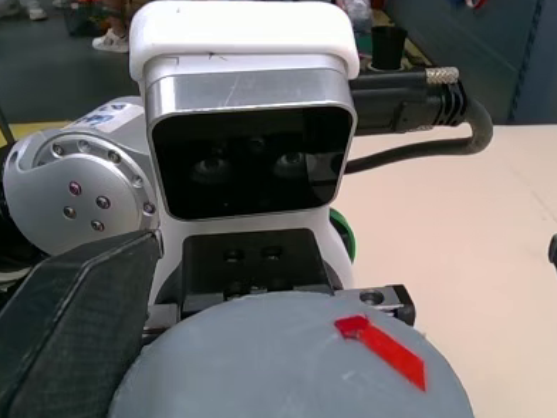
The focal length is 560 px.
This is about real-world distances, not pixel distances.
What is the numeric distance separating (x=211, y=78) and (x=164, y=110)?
0.44 inches

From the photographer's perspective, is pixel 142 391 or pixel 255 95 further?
pixel 255 95

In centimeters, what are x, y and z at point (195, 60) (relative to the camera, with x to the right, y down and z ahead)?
(-1.6, -2.9, 11.5)

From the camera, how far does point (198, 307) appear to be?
12.6cm

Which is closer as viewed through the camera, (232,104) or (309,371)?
(309,371)

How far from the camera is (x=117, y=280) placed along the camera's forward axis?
77 millimetres

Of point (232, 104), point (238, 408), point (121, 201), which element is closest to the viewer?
point (238, 408)

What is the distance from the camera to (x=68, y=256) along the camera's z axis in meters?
0.08

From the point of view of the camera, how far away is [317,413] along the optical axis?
71 mm

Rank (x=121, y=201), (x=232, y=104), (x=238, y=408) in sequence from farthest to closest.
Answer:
(x=121, y=201)
(x=232, y=104)
(x=238, y=408)

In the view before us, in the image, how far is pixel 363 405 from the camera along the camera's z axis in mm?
72

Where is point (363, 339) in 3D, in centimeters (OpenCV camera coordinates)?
(1.2, 1.9, 8.0)

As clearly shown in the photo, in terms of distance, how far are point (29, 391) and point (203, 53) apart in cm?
7.7

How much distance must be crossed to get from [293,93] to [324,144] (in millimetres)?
17

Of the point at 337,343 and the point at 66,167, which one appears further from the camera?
the point at 66,167

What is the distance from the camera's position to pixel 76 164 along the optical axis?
0.718 ft

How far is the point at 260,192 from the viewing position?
0.14m

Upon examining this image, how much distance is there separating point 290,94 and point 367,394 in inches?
2.48

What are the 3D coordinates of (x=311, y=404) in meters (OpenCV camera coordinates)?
(0.004, 0.025, 0.072)

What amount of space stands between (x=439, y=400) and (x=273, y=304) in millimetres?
29

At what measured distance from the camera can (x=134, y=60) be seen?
0.385 feet

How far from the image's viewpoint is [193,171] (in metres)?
0.13
